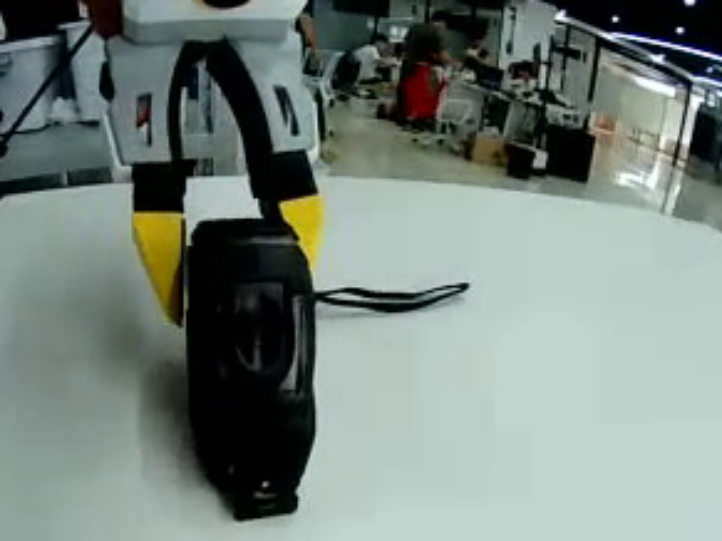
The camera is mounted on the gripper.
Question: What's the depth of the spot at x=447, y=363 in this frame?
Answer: 29.0 cm

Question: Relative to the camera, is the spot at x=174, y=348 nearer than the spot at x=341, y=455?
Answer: no

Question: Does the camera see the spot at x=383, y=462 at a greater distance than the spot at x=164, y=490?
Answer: yes

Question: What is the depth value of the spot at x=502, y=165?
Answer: 425.5 cm

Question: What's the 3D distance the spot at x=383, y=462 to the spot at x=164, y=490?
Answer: 9.1 cm

